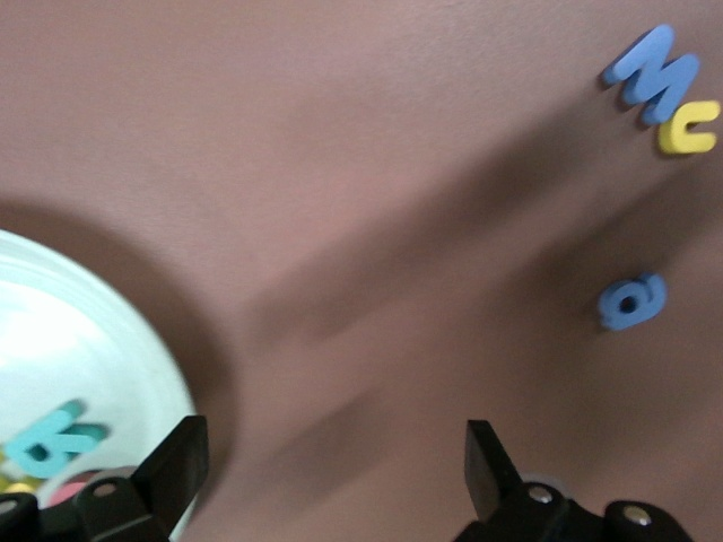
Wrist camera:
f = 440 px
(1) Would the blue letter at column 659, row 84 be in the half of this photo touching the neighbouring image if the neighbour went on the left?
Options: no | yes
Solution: no
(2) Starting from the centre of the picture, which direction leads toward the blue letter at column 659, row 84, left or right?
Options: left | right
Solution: right
